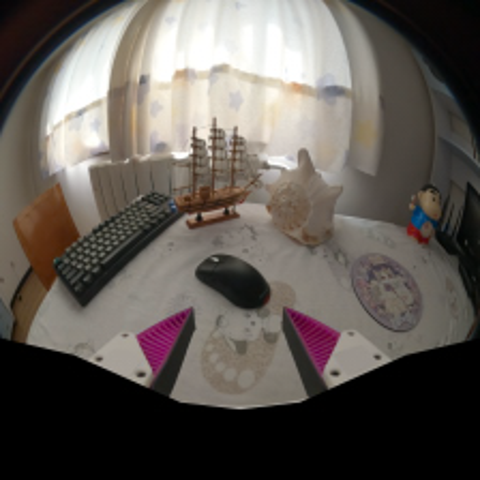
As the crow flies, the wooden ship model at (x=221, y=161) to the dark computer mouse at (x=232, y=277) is 24 centimeters.
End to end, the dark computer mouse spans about 12 centimeters.
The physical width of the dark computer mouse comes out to 5 centimeters.
